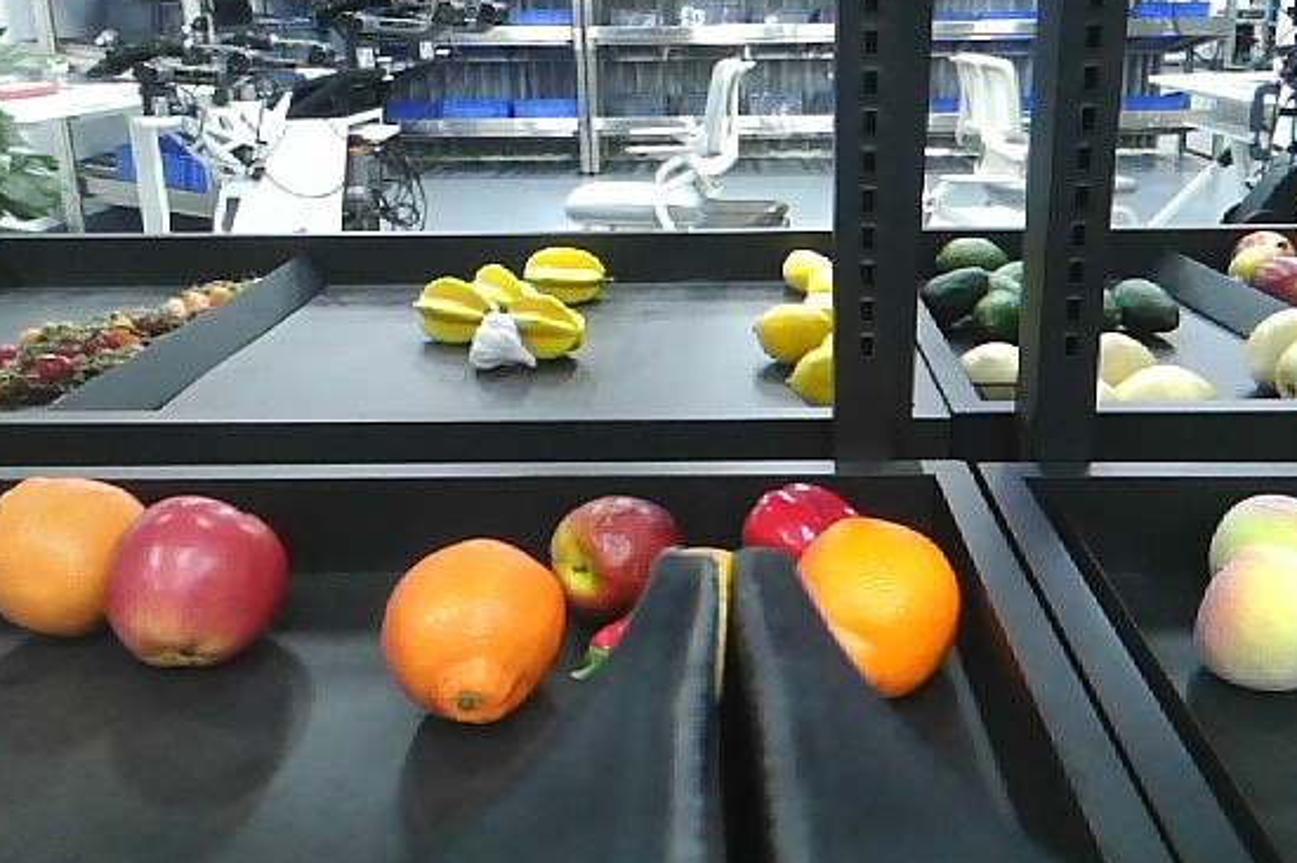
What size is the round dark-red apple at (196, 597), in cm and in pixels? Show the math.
Physical size ≈ 9.2 cm
Opposite edges: (196, 496), (196, 663)
Apparent size = 663 − 496 = 167 px
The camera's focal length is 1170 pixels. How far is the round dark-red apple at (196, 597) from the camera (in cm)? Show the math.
Distance from the camera = focal length × physical size / apparent size = 1170 × 9.2 / 167 = 64.5 cm
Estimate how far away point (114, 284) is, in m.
1.535
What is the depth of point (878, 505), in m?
0.761
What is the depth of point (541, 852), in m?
0.067
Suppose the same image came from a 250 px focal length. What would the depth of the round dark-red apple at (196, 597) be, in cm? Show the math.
Distance from the camera = focal length × physical size / apparent size = 250 × 9.2 / 167 = 13.8 cm
